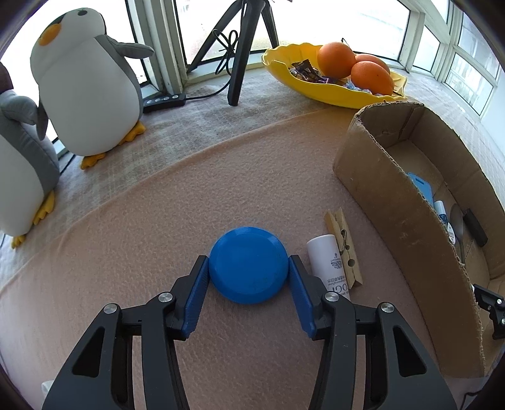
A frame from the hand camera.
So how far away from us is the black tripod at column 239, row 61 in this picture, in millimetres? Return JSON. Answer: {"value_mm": 185}
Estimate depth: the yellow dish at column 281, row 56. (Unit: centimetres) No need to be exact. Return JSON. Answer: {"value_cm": 24}
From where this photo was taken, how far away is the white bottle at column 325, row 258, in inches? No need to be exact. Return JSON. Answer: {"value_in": 4}
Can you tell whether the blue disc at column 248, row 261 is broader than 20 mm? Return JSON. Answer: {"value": true}
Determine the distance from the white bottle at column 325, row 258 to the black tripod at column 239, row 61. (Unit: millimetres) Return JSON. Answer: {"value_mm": 229}
